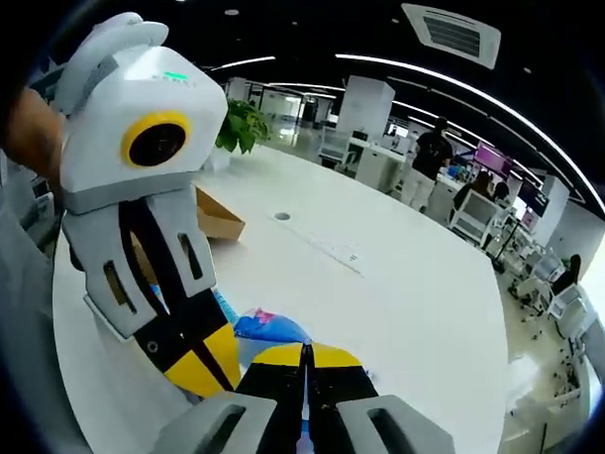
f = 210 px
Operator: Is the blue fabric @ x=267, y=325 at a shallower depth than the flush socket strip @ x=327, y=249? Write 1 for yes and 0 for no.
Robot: 1
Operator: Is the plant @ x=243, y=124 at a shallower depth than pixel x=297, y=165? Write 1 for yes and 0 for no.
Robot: 1
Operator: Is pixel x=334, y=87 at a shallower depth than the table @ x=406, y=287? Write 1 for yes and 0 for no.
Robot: 0
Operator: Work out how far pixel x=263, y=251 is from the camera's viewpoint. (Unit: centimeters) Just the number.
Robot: 41.2
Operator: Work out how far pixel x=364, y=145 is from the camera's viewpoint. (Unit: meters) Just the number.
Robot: 3.057
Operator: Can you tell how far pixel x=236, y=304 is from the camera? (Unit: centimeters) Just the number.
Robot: 28.9
